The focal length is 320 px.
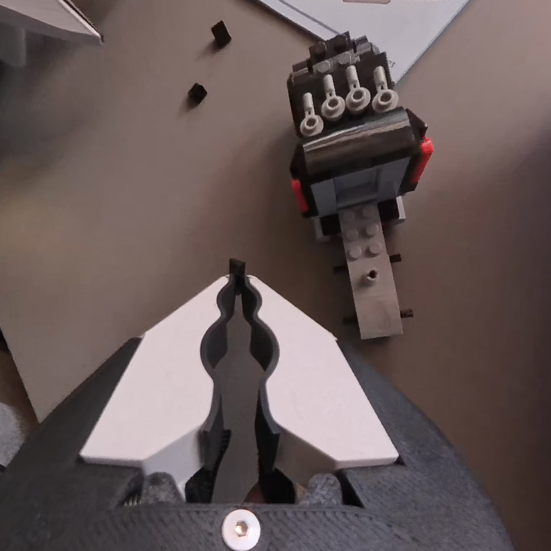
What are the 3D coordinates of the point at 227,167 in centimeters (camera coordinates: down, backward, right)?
(-5.7, -17.9, -2.8)

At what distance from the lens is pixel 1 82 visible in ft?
0.75

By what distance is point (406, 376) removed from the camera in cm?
14.3

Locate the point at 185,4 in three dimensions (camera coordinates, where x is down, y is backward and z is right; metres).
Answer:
(-0.156, -0.202, -0.055)

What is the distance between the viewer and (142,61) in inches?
7.99

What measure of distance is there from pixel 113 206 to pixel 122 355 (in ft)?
0.45

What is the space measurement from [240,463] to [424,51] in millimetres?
212

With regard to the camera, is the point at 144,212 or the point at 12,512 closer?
the point at 12,512

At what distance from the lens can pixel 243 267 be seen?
0.489 feet

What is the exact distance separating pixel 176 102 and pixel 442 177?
14.7 centimetres

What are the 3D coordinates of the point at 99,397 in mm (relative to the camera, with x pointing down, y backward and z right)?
(29, -70, -43)

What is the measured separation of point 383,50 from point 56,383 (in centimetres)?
25.3

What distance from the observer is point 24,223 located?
0.672 ft

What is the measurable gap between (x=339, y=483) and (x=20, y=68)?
0.32m

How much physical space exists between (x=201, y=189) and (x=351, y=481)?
0.521 ft

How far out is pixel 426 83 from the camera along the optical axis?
0.538ft

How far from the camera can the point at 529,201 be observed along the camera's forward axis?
0.15 meters

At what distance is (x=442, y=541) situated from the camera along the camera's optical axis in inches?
2.05

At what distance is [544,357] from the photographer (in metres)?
0.14
